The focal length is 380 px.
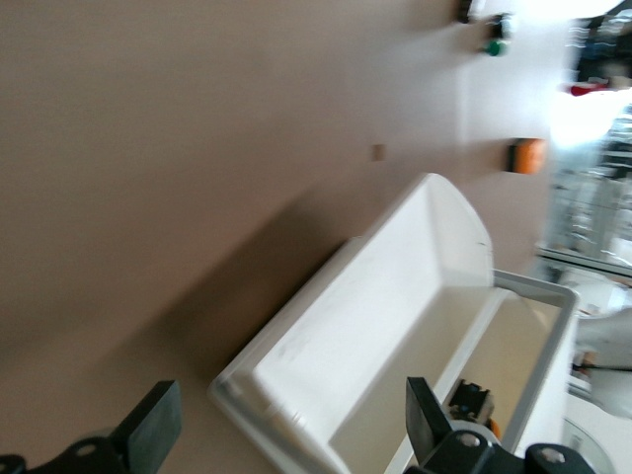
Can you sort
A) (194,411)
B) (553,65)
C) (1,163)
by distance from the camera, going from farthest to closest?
(553,65) > (194,411) > (1,163)

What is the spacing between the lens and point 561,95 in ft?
4.44

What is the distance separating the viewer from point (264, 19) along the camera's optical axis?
1.248ft

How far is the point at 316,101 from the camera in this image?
45.7cm

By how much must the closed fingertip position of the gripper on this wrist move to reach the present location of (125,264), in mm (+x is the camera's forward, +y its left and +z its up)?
(164, 156, 43)

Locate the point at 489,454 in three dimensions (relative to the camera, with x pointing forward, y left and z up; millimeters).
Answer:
(99, -44, -55)

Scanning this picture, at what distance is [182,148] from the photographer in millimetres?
345

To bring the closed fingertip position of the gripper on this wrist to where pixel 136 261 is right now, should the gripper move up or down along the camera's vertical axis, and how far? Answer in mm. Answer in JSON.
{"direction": "up", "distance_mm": 45}

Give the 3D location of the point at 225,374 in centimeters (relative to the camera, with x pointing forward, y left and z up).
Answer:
(42.8, 10.5, -15.0)

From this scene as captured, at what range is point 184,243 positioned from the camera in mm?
366

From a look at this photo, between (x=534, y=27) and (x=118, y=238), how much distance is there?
44.54 inches

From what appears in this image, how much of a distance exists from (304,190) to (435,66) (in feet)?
1.19

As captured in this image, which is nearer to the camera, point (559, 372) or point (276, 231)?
point (559, 372)

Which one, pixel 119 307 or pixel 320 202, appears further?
pixel 320 202

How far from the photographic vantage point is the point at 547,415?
1.133 feet

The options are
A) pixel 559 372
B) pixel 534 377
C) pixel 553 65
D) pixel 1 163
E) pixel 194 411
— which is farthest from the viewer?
pixel 553 65

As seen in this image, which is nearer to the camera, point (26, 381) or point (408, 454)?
point (26, 381)

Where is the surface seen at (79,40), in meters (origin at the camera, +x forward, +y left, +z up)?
(0.271, 0.171, 0.143)

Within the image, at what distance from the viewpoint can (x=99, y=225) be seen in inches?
12.06

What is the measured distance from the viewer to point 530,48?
1.00 meters

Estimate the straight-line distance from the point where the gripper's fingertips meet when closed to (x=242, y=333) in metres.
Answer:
0.30

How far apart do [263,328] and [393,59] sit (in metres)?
0.42

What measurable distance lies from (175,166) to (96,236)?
3.51 inches

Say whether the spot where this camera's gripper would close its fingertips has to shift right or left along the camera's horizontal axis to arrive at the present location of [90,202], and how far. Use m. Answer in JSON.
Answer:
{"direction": "left", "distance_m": 0.169}

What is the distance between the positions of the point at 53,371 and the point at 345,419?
286 mm

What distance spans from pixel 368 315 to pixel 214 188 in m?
0.22

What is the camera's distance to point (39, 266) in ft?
0.92
